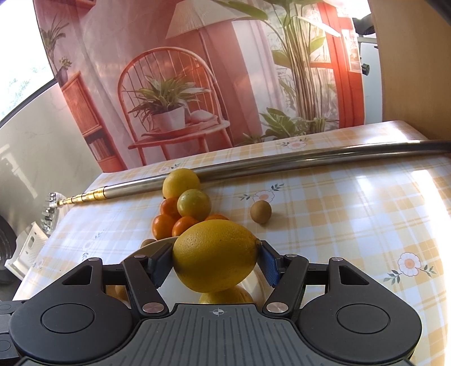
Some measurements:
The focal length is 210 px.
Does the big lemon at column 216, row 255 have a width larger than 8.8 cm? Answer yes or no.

no

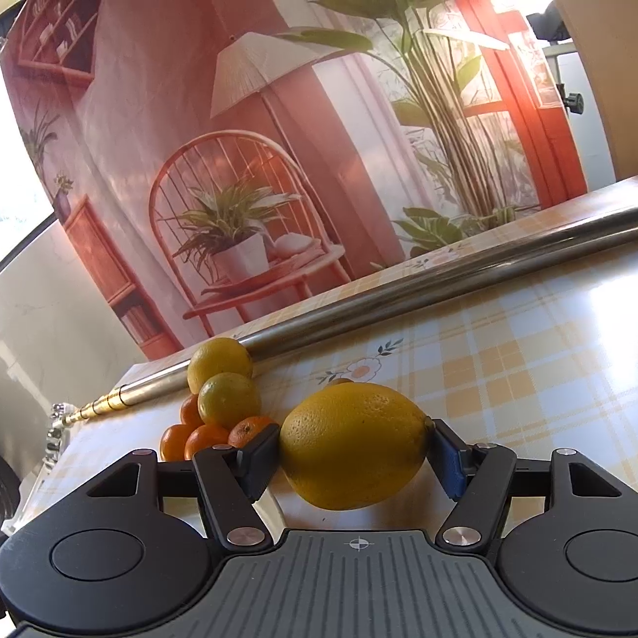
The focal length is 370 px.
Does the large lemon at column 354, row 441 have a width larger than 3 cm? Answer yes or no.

yes

